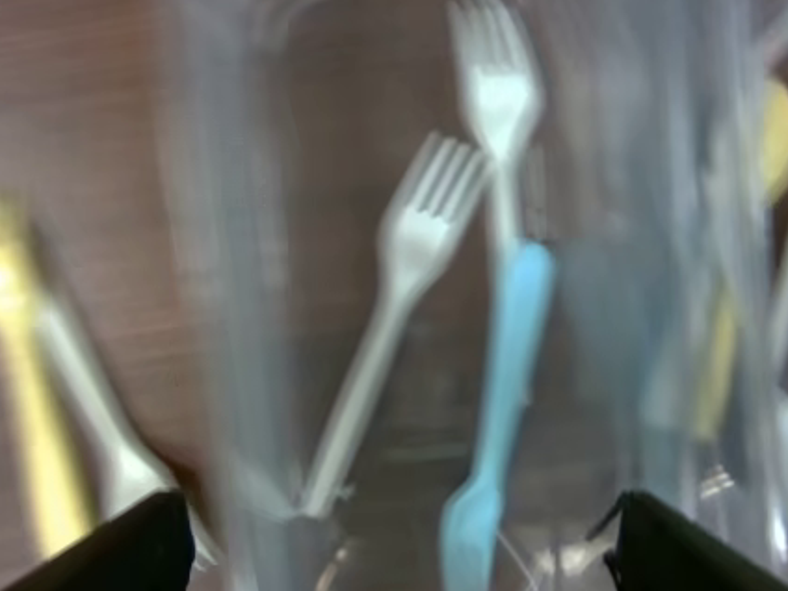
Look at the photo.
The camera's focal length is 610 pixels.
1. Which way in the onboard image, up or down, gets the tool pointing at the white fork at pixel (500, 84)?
up
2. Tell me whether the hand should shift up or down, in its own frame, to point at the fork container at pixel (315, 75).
up
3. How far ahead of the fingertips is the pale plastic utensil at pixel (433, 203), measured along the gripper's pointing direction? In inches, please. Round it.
7
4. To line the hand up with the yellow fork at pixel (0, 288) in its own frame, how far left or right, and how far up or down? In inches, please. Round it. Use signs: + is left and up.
(6, -1)
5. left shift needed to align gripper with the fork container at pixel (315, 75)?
Yes
